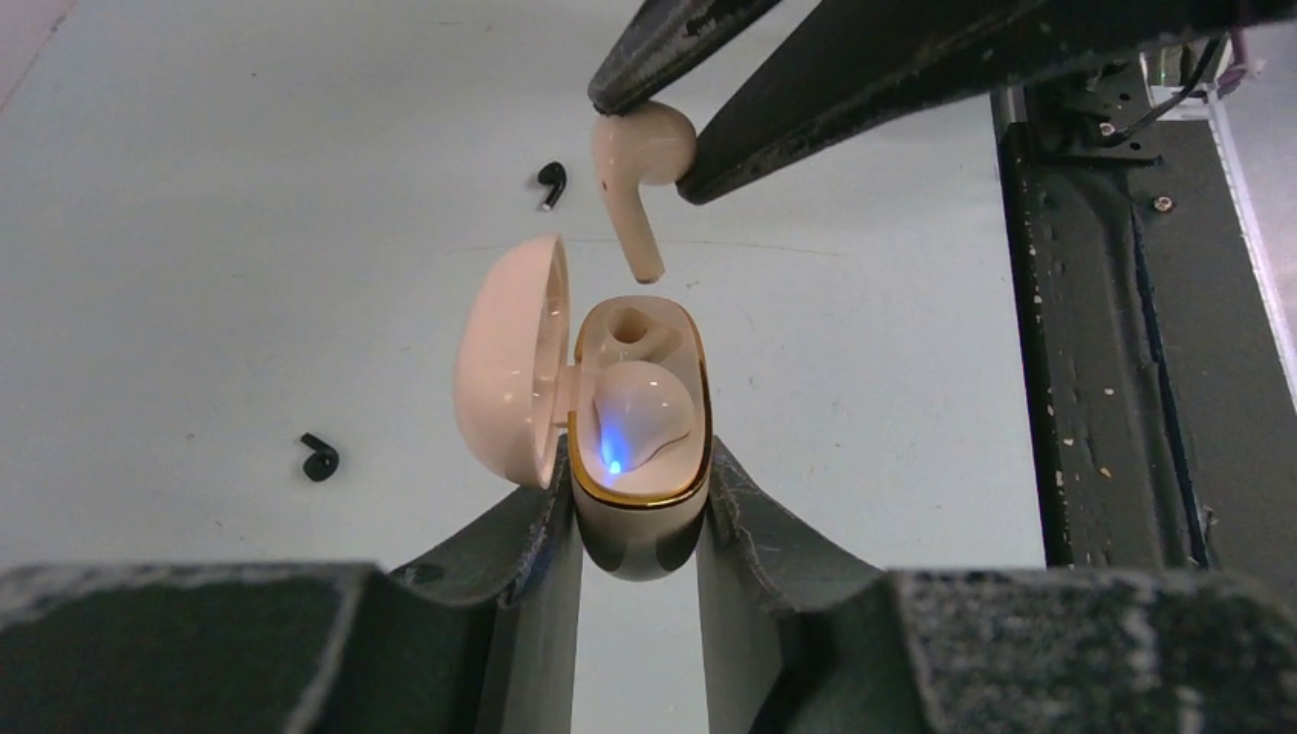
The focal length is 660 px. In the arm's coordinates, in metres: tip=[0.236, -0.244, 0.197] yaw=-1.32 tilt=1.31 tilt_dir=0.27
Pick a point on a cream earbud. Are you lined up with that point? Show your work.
Cream earbud: pixel (641, 396)
Where the gripper would land if it went straight down: (646, 451)
Offset right in the picture ≈ 0.004 m
Offset up in the picture ≈ -0.008 m (as if seen from straight overhead; perspective puts the point's pixel above the landing spot)
Picture right, in the arm's axes = (cos(yaw), sin(yaw)) = (cos(-1.32), sin(-1.32)) = (0.248, -0.969)
Picture up, in the arm's axes = (-sin(yaw), cos(yaw)) = (0.969, 0.248)
Move = offset right * picture right + offset up * picture up = 0.004 * (0.248, -0.969) + (-0.008) * (0.969, 0.248) = (-0.007, -0.006) m
Goal = tip + move = (0.236, -0.244) + (-0.007, -0.006) = (0.229, -0.250) m
Length of the move = sqrt((-0.007)^2 + (-0.006)^2) = 0.009 m
Lined up (within 0.02 m)? 0.009 < 0.02, so yes
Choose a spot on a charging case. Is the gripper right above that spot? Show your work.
Charging case: pixel (525, 390)
Where the gripper would land if it went straight down: (646, 451)
Offset right in the picture ≈ -0.011 m
Offset up in the picture ≈ -0.011 m (as if seen from straight overhead; perspective puts the point's pixel above the landing spot)
Picture right, in the arm's axes = (cos(yaw), sin(yaw)) = (cos(-1.32), sin(-1.32)) = (0.248, -0.969)
Picture up, in the arm's axes = (-sin(yaw), cos(yaw)) = (0.969, 0.248)
Move = offset right * picture right + offset up * picture up = -0.011 * (0.248, -0.969) + (-0.011) * (0.969, 0.248) = (-0.013, 0.008) m
Goal = tip + move = (0.236, -0.244) + (-0.013, 0.008) = (0.223, -0.236) m
Length of the move = sqrt((-0.013)^2 + 0.008^2) = 0.015 m
Lined up (within 0.02 m)? 0.015 < 0.02, so yes
